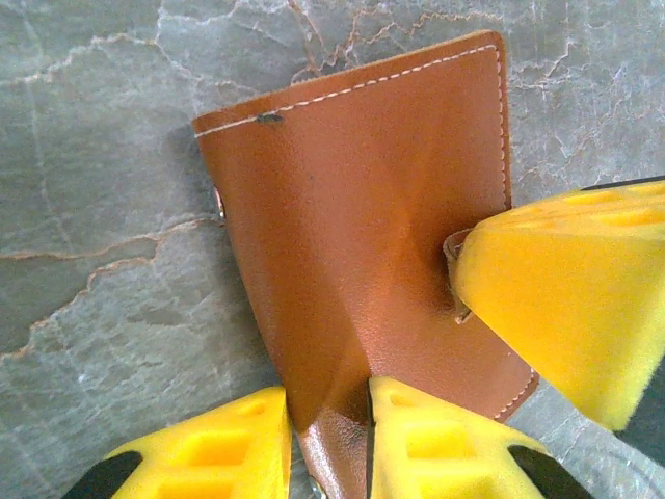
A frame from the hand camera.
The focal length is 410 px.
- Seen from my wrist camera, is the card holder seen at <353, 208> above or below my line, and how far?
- Up 4.5 centimetres
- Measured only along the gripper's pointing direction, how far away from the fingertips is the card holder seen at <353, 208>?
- Approx. 0.6 centimetres
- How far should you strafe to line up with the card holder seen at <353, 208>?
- Right 0.4 centimetres
